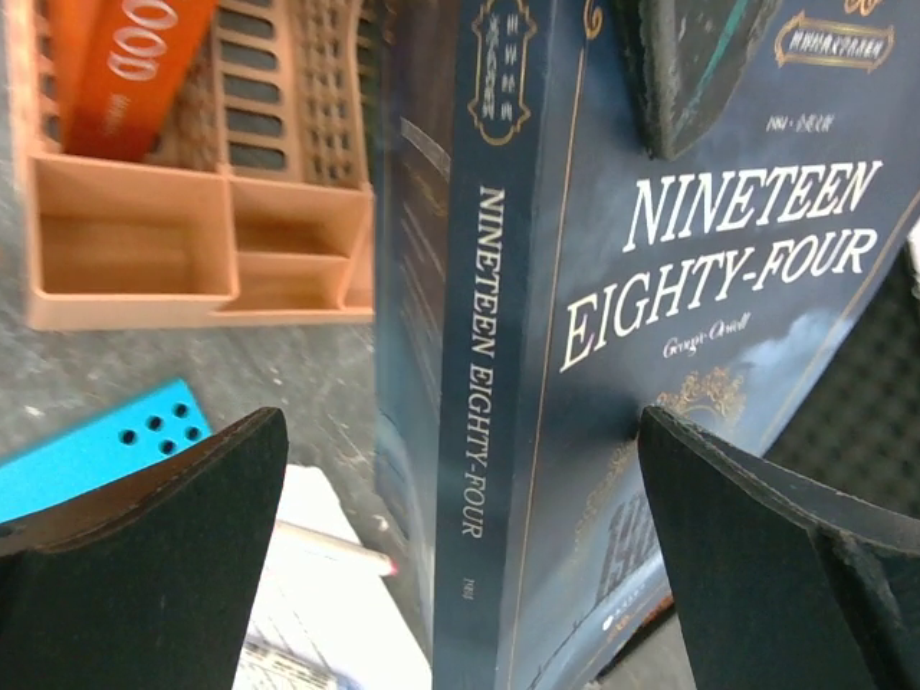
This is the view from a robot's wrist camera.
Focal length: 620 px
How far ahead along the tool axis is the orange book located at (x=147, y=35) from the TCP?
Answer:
0.173m
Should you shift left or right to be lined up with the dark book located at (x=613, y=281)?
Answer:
right
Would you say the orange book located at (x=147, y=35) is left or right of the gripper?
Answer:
left
